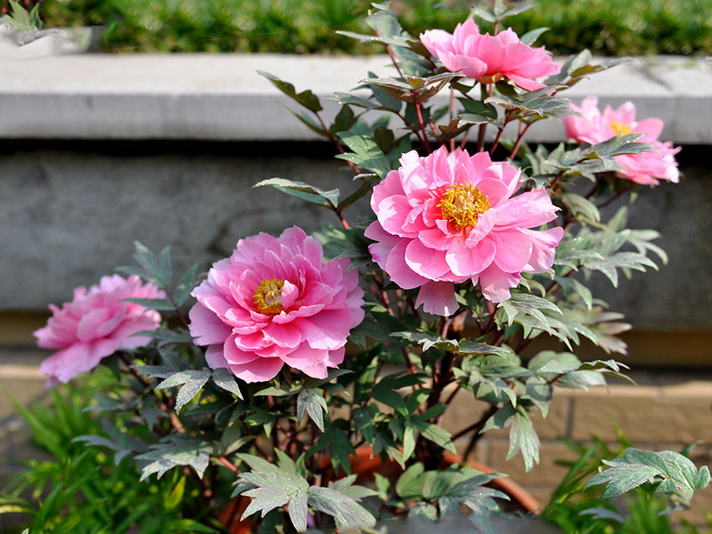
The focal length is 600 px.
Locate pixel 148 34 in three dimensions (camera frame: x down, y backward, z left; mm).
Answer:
(-498, -1276, 445)

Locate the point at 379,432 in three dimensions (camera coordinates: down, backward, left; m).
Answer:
(0.22, -0.79, -0.03)

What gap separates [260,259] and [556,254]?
359mm

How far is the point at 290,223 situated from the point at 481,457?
70 cm

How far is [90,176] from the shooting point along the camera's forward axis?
120 centimetres

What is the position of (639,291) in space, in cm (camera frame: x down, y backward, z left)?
(5, -123, -57)

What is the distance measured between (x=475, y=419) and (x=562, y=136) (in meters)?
0.64

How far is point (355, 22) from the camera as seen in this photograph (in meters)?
1.07

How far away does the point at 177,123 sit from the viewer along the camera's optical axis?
3.74 feet

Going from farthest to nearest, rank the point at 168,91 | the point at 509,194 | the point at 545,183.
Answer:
1. the point at 168,91
2. the point at 545,183
3. the point at 509,194

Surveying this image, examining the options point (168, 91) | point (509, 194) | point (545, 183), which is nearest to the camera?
point (509, 194)

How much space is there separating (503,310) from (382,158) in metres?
0.23

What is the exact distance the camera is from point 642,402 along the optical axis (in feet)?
4.32

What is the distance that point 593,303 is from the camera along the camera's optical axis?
3.80 feet

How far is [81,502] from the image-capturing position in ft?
3.91

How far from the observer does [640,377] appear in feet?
4.37

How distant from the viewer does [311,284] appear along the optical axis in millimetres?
688

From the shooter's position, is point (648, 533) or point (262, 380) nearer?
point (262, 380)

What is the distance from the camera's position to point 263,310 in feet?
2.20

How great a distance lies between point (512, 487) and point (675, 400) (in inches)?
19.9

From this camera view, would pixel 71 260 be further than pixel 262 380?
Yes

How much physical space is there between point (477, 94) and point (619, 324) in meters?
0.49

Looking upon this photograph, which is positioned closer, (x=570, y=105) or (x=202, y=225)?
(x=570, y=105)
